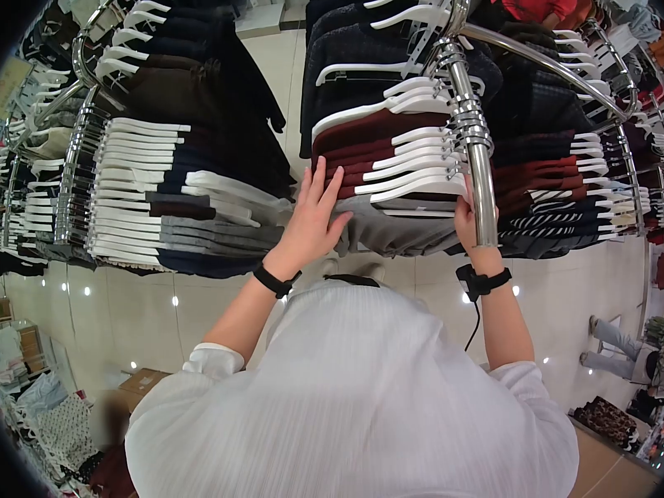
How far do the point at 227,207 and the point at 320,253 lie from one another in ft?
0.909

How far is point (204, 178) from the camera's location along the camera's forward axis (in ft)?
1.493

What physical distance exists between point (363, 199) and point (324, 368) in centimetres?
26.7

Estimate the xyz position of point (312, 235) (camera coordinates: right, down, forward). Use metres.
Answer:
(-0.030, -0.021, 0.393)

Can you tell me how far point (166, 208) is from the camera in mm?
415

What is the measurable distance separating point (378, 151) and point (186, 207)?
378 millimetres

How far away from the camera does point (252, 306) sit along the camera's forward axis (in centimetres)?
37.4

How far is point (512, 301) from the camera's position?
35.4 cm

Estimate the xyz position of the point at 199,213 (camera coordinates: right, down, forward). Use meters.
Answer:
(-0.274, -0.072, 0.472)

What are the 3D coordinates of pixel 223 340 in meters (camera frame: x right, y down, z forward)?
(-0.177, 0.147, 0.368)

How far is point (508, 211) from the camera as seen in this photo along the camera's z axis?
566mm

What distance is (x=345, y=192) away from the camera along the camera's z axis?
403 millimetres

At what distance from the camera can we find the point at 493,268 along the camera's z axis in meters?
0.368

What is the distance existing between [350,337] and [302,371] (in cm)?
8.2

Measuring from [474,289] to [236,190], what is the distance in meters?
0.555

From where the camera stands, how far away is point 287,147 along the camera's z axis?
1.510m

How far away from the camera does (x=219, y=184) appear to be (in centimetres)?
49.3
